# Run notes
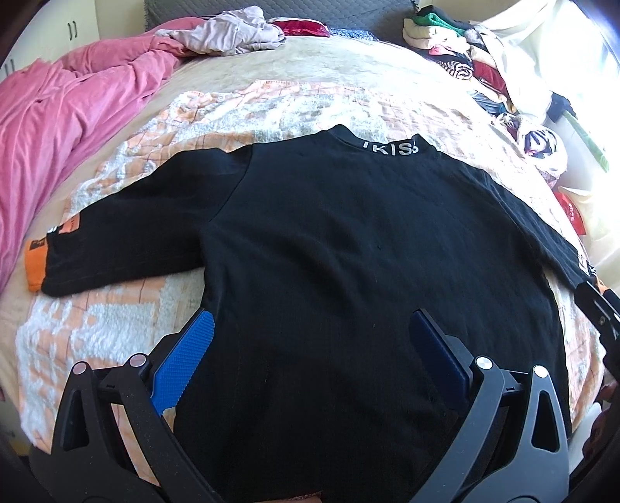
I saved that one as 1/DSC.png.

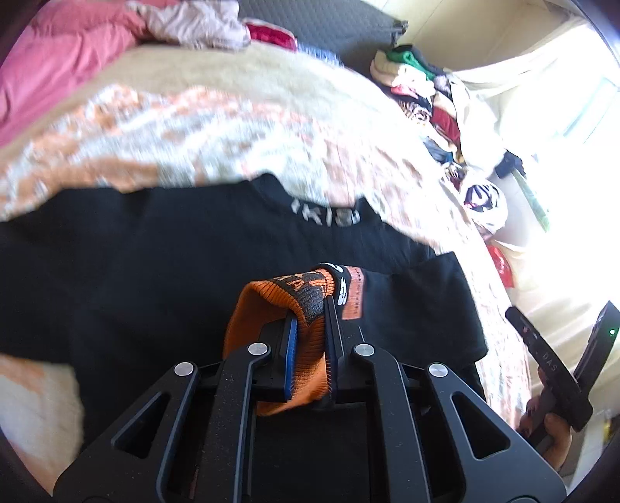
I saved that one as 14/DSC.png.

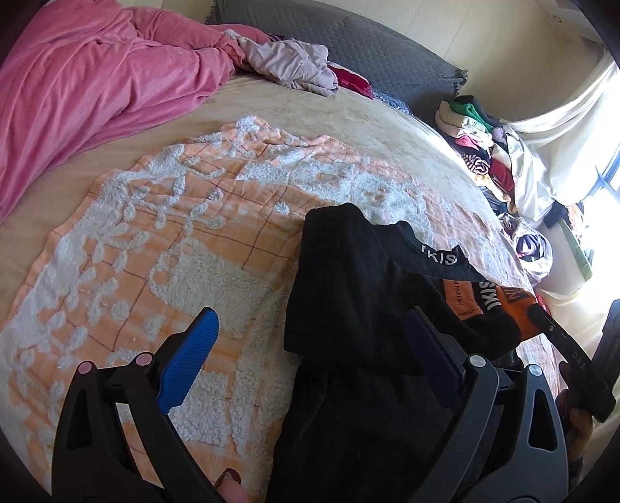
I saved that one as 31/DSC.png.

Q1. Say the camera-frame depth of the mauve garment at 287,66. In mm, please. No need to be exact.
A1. 754 mm

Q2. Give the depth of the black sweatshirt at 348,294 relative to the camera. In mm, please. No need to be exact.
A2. 197 mm

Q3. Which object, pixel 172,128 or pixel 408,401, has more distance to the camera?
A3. pixel 172,128

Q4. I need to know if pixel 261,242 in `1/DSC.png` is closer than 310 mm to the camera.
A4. yes

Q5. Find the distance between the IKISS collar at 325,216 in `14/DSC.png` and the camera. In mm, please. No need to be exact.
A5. 263 mm

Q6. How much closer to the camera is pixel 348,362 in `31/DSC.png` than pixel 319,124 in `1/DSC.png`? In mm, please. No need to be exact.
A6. 167 mm

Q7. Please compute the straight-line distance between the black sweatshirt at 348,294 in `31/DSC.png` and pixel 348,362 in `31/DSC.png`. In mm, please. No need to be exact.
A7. 57 mm

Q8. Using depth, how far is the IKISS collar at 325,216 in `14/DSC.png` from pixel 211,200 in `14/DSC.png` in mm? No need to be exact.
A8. 123 mm

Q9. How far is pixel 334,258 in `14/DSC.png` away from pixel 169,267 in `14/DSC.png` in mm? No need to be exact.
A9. 155 mm

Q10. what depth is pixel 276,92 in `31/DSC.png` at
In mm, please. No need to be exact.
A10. 726 mm

